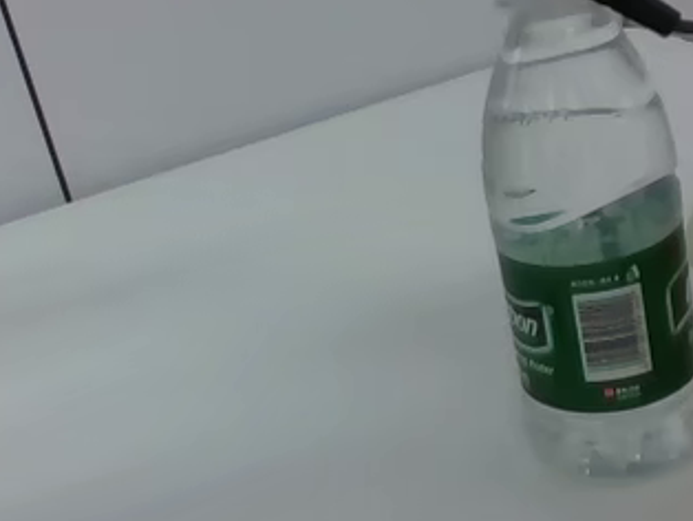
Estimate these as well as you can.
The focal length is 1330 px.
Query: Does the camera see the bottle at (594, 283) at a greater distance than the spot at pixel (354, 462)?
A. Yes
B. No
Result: B
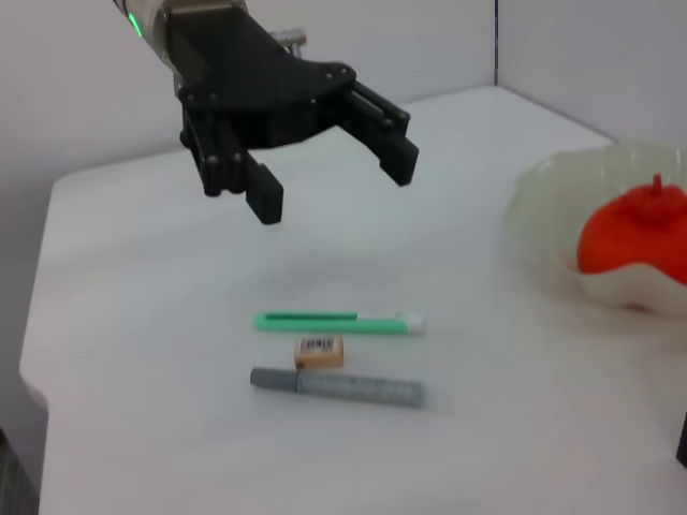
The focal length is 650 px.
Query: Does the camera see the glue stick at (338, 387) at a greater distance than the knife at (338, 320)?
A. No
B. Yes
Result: A
